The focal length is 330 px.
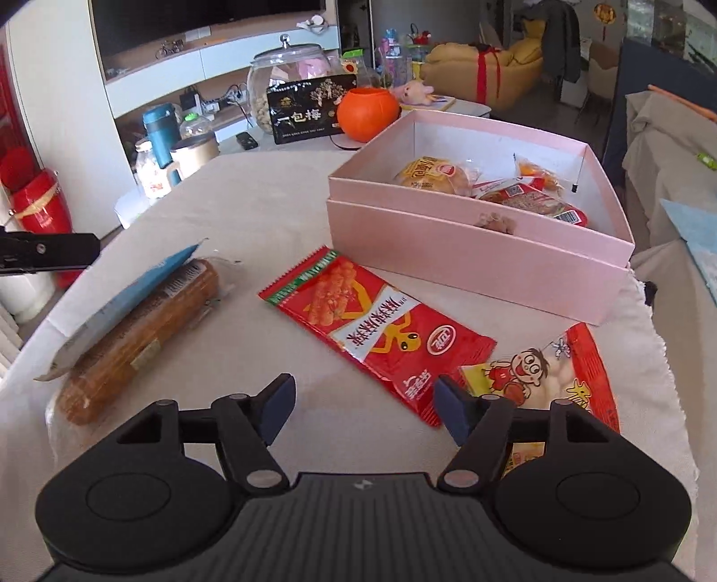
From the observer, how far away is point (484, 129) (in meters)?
0.298

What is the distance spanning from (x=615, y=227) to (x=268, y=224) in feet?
0.913

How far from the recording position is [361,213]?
20.4cm

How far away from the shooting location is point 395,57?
262.7 centimetres

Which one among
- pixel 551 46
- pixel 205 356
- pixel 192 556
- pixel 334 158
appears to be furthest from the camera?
pixel 551 46

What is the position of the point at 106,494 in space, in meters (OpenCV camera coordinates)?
(-0.047, 0.036, 0.040)

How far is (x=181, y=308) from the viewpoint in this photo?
0.637ft

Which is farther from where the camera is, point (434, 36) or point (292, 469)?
point (434, 36)

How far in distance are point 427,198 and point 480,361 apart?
0.095 metres

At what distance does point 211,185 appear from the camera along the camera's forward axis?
14.51 inches

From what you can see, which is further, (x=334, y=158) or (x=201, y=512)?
(x=334, y=158)

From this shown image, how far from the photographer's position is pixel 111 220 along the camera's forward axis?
1.350m

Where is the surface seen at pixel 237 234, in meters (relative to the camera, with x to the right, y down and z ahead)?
(-0.113, -0.061, 0.282)

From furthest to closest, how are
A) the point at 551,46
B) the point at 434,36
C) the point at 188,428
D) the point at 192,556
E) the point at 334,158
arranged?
1. the point at 434,36
2. the point at 551,46
3. the point at 334,158
4. the point at 188,428
5. the point at 192,556

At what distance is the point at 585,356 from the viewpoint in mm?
147

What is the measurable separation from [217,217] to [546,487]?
0.340 meters

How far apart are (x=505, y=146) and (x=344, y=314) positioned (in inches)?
10.06

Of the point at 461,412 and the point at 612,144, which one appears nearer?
the point at 461,412

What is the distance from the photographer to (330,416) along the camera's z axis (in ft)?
0.528

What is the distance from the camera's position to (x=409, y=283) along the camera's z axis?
0.222 meters

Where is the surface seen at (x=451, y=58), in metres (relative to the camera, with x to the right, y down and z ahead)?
(0.469, -1.292, 1.383)

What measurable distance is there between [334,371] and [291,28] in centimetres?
242.7

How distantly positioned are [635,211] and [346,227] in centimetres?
133.6
